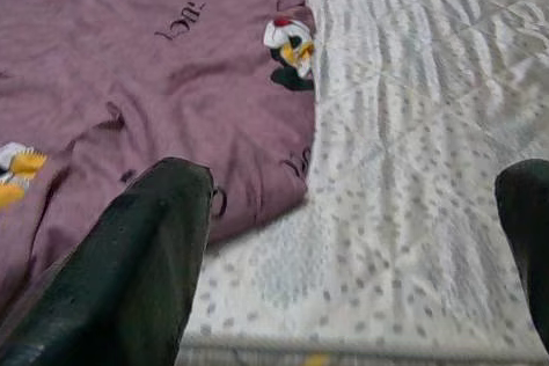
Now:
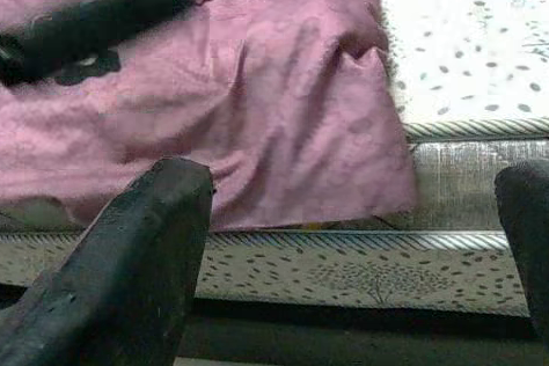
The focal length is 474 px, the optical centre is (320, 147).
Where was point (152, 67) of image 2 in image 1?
hidden
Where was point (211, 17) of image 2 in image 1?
hidden
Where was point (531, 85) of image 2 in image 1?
[421, 308]
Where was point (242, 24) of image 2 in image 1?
hidden
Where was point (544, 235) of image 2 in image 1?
on the gripper
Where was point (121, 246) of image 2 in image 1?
on the gripper
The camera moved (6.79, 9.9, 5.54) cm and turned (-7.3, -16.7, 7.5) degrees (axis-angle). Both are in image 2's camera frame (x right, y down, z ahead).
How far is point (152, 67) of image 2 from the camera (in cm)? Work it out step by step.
Match in image 1: hidden, so can't triangulate
Depth ≈ 31.8 cm
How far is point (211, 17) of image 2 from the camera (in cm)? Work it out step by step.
Match in image 1: hidden, so can't triangulate
Depth ≈ 32.7 cm
